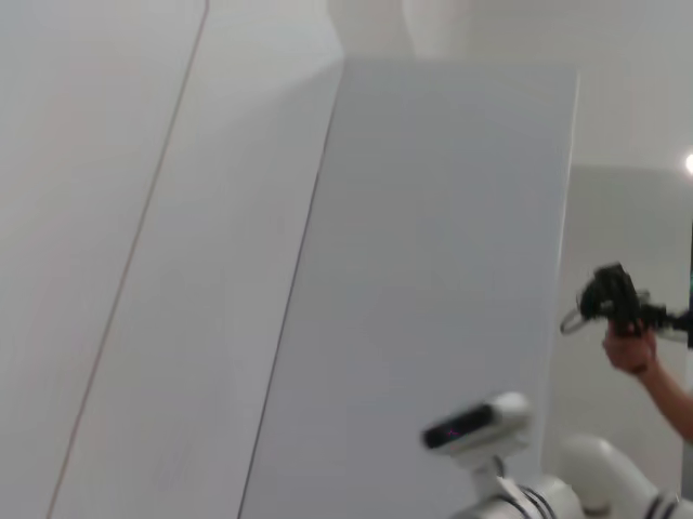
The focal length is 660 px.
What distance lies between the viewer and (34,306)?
53.2 centimetres

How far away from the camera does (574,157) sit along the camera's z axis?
2087 millimetres

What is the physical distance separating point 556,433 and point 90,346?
5.106 feet

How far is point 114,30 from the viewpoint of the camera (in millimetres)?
590

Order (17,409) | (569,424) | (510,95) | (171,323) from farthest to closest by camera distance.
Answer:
(569,424), (510,95), (171,323), (17,409)

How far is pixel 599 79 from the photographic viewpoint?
7.051ft

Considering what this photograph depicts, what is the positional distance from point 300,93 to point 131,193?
0.41m

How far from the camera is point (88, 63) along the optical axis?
0.56m

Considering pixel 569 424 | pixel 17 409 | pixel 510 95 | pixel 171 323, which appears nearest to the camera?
pixel 17 409

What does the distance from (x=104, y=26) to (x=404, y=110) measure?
588 mm

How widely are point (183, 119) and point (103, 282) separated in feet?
0.66

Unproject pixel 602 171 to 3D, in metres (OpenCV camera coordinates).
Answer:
(0.814, -0.284, 2.056)

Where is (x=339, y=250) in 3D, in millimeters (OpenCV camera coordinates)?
(0, -19, 1015)

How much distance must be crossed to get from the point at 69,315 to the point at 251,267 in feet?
1.08

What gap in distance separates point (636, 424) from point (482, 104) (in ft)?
3.90

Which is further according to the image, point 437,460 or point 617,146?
point 617,146

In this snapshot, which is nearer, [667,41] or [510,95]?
[510,95]

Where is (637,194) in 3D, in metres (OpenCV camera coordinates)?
(0.901, -0.209, 2.013)

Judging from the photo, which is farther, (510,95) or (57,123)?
(510,95)

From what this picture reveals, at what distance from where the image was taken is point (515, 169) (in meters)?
1.01

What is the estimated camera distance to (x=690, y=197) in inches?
77.77

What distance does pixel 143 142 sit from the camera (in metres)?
0.64

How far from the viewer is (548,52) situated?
7.256 ft
